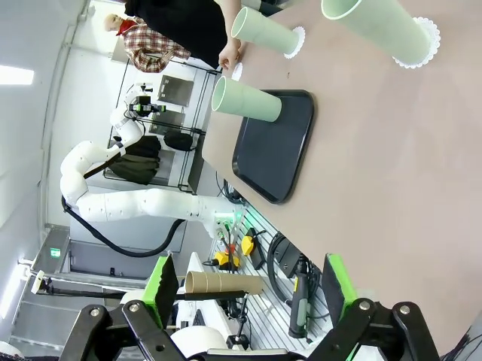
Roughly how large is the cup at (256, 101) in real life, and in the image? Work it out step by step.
Actual span ≈ 17.0 cm
Opposite edges: (214, 92), (281, 107)
Apparent span = √((281 - 214)² + (107 - 92)²) = 69 px
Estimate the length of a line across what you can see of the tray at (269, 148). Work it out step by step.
Actual span ≈ 26.4 cm
Opposite edges: (257, 192), (287, 90)
Apparent span = √((287 - 257)² + (192 - 90)²) = 106 px
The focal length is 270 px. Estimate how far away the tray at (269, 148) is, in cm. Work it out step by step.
Depth = focal length · actual span / apparent span = 270 · 26.4 / 106 = 67.2 cm
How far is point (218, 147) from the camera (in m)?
1.038
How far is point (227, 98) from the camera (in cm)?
58.5
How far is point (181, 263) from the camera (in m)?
4.592
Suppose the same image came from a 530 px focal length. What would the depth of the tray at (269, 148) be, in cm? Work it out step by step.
Depth = focal length · actual span / apparent span = 530 · 26.4 / 106 = 132.0 cm
